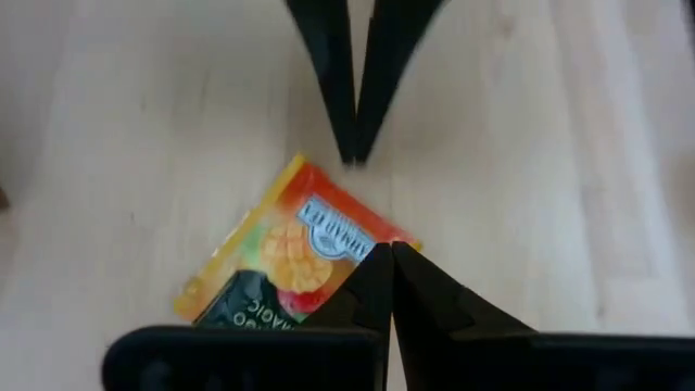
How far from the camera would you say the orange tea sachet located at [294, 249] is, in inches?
5.5
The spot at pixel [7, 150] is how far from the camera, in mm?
132
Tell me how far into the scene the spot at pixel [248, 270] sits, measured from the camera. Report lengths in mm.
135
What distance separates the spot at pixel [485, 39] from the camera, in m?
0.179
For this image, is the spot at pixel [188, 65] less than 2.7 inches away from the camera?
no
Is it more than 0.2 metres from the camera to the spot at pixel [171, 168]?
no
